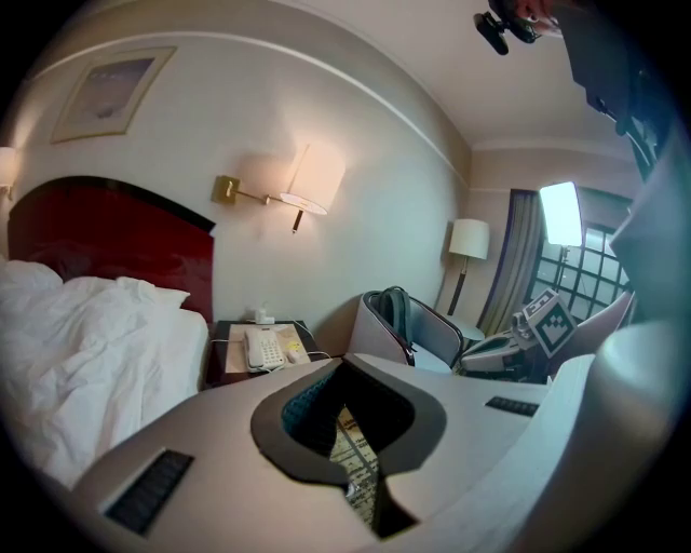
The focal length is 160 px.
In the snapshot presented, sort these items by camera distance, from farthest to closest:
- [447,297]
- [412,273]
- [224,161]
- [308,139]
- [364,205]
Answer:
1. [447,297]
2. [412,273]
3. [364,205]
4. [308,139]
5. [224,161]

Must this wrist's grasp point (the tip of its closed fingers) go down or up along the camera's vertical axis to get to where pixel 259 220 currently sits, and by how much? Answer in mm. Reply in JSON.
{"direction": "up", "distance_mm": 320}

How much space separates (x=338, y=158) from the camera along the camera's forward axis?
674mm

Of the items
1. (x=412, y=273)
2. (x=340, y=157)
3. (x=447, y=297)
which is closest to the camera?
(x=340, y=157)

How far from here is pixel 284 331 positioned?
86.5 centimetres

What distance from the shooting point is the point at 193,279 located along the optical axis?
660mm

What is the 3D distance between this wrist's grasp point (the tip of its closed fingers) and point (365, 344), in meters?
0.96

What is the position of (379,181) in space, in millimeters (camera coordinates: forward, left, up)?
(1069, -267, 647)

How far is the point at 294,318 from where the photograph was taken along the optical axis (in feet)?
3.35

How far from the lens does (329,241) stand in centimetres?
100.5

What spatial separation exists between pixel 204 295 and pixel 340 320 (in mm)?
908

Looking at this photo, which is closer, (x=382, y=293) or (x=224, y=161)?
(x=224, y=161)

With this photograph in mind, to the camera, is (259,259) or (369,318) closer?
(259,259)

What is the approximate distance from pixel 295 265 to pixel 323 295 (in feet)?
0.94

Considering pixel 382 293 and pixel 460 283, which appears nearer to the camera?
pixel 382 293

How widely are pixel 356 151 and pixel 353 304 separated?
107.7cm

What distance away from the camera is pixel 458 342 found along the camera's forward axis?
98.8 cm

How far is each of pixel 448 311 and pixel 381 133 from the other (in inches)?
77.08

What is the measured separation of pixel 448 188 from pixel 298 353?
211.3cm

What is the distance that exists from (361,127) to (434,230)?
1.20 meters

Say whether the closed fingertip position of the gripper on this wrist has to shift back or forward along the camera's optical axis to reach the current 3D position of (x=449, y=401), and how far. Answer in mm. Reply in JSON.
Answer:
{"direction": "back", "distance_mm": 62}

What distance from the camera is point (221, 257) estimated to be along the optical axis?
28.51 inches

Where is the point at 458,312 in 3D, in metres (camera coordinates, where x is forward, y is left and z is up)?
(1.889, -1.550, -0.538)

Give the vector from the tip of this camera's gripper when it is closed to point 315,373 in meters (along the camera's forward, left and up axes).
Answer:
(-0.028, 0.022, -0.002)

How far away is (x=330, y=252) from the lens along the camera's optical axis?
1.03 m

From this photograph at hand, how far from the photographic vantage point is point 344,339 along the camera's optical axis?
1.31 metres

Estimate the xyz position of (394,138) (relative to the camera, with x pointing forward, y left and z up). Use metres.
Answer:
(1.033, -0.408, 1.040)
